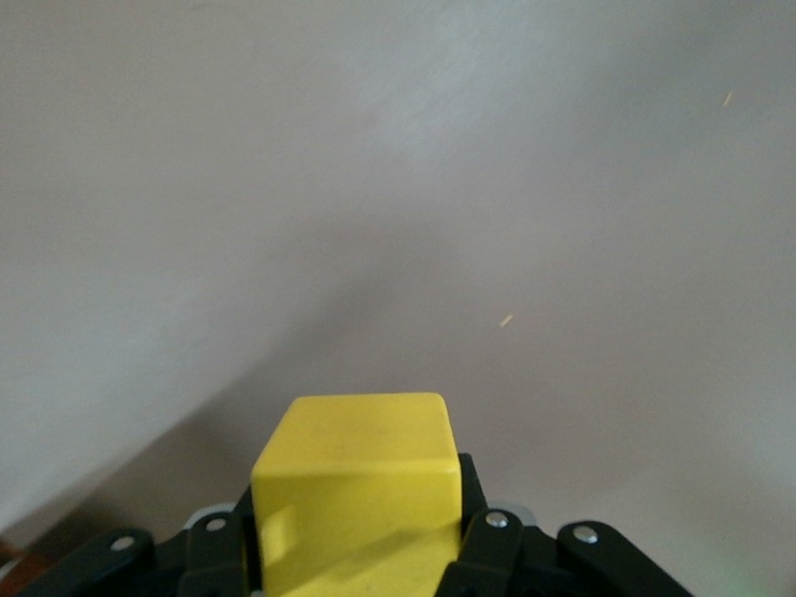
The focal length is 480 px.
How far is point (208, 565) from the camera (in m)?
0.096
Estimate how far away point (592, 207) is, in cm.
39.4
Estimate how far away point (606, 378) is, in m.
0.433
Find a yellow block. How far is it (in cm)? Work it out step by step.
Position in the image: (357, 475)
Endpoints: (253, 495), (460, 495)
Size in pixels = 460 - 253 = 207 px
True size: about 5.0 cm
Depth = focal length * true size / size in pixels = 480 * 5.0 / 207 = 11.6 cm
